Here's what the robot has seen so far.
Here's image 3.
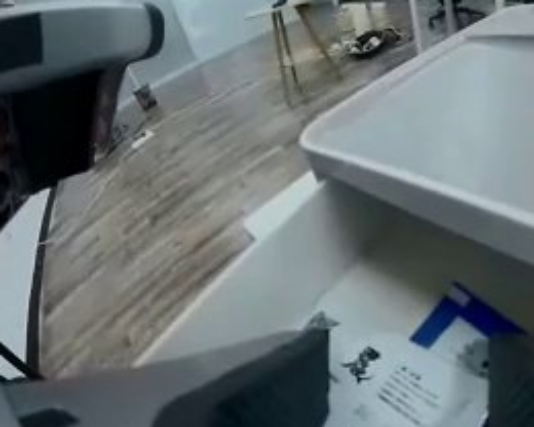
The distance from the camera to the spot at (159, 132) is 3.19 m.
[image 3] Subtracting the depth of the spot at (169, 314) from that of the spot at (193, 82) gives 2.75 m.
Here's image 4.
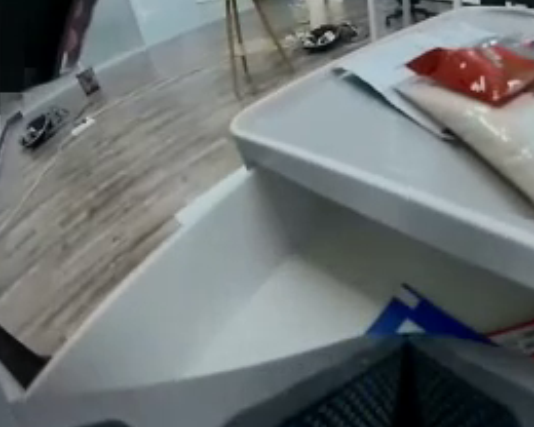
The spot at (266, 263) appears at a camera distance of 0.14 m.
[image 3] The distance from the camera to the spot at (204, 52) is 5.00 m.
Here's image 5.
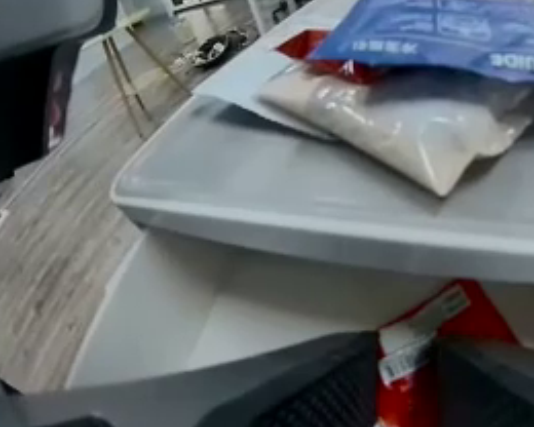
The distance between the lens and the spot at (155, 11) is 5.22 m.
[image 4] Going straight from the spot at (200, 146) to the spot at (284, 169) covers 1.96 m.
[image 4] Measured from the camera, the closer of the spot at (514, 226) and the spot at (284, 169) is the spot at (514, 226).
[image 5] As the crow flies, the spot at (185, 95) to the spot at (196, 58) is 0.55 m.
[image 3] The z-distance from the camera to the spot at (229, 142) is 2.31 m.
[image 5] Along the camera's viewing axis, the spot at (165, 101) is 2.60 m out.
